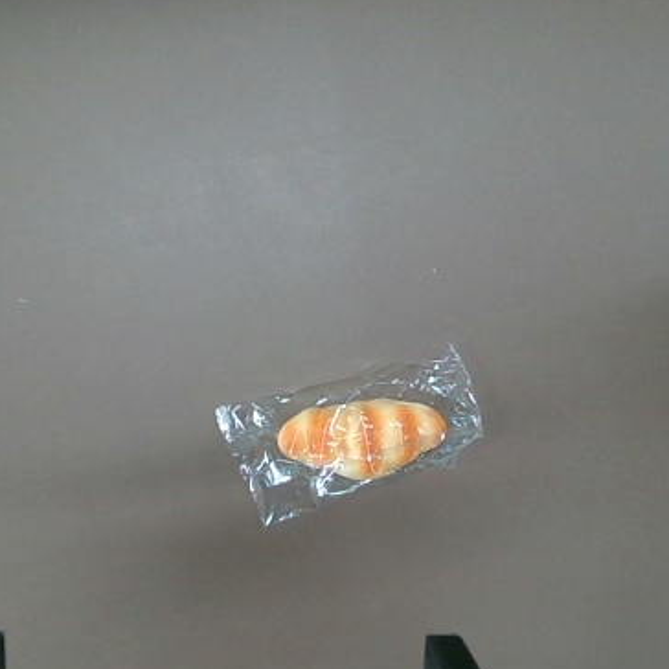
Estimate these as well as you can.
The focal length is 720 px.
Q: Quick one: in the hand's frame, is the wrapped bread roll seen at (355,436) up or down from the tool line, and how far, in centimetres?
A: down: 6.0 centimeters
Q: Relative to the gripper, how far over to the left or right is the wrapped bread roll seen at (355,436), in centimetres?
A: right: 8.9 centimeters
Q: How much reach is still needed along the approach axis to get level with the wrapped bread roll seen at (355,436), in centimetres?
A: 40.3 centimeters
